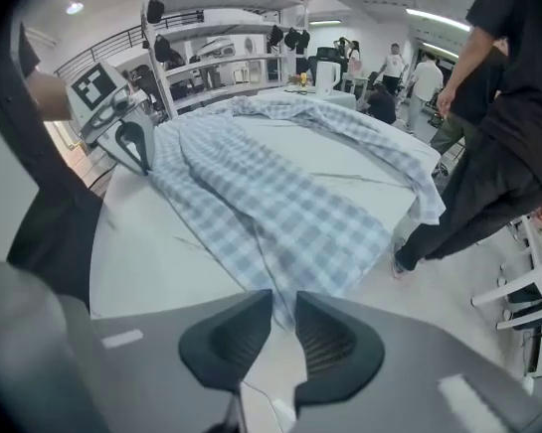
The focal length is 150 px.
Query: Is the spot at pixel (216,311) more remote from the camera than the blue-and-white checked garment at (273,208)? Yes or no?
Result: no
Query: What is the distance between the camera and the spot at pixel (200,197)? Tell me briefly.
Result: Depth: 18.8 cm.
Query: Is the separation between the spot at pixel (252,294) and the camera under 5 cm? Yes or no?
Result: no
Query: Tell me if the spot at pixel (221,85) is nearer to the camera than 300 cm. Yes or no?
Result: no
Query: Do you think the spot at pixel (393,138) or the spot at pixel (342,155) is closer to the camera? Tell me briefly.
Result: The spot at pixel (342,155), I think.
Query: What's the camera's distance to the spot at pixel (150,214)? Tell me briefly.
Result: Maybe 18.1 cm.
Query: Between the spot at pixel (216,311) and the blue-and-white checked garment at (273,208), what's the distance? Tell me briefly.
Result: Somewhere around 11.4 cm.
